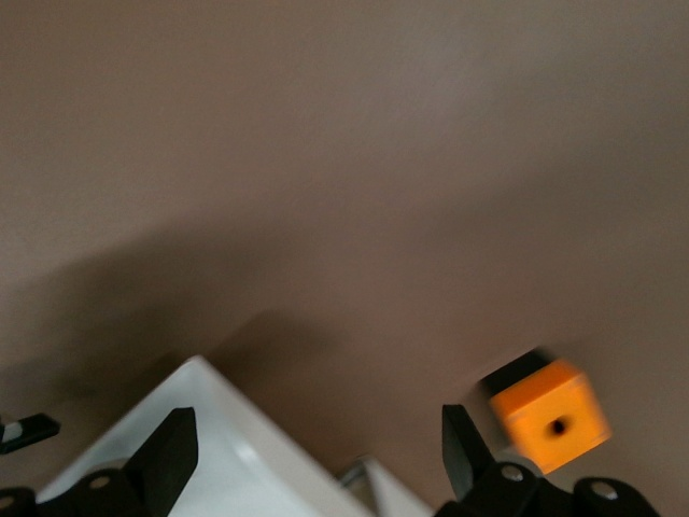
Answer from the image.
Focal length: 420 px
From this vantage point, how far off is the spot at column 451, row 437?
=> 13.4cm.
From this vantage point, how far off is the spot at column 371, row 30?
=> 33.9cm.
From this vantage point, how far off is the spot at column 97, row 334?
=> 36.3cm.
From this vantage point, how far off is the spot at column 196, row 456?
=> 14.9cm.
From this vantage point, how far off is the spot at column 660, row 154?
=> 39.2cm.
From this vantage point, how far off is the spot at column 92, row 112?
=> 32.7cm.
